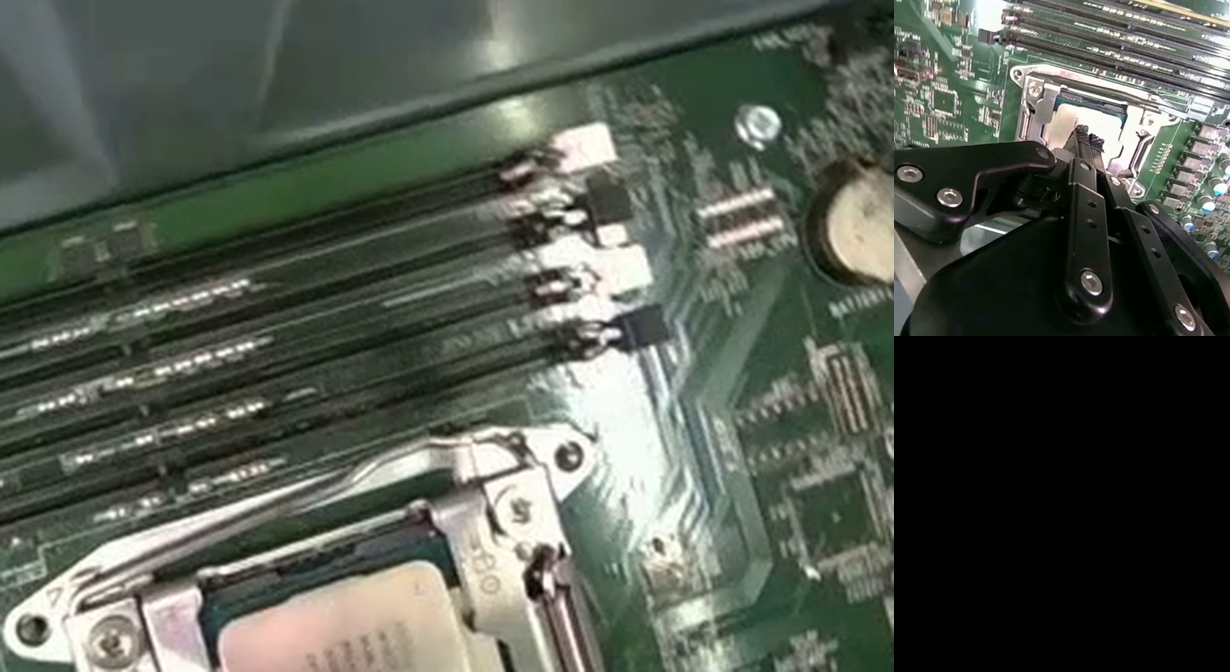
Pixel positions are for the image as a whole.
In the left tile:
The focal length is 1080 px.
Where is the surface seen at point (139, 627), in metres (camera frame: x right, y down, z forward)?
(-0.049, 0.047, 0.169)

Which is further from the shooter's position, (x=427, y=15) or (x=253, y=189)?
(x=253, y=189)

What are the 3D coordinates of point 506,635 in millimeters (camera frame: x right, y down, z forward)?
(10, 49, 181)

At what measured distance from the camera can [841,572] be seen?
204 millimetres

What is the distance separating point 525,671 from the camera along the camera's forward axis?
0.597 feet

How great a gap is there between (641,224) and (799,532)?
62mm

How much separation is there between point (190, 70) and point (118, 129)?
0.90 inches

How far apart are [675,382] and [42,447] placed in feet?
0.36

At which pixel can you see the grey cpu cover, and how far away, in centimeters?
(348, 663), 17.4 centimeters

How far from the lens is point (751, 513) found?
7.86 inches

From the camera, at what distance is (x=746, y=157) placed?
0.660 ft

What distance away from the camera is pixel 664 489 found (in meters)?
0.20

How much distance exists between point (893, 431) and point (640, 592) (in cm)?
5.6

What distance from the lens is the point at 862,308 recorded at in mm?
206

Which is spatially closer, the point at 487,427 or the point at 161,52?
the point at 161,52

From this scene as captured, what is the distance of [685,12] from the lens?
173 millimetres

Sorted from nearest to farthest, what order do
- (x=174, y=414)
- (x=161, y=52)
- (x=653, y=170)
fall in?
(x=161, y=52)
(x=174, y=414)
(x=653, y=170)

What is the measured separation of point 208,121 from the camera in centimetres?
14.8
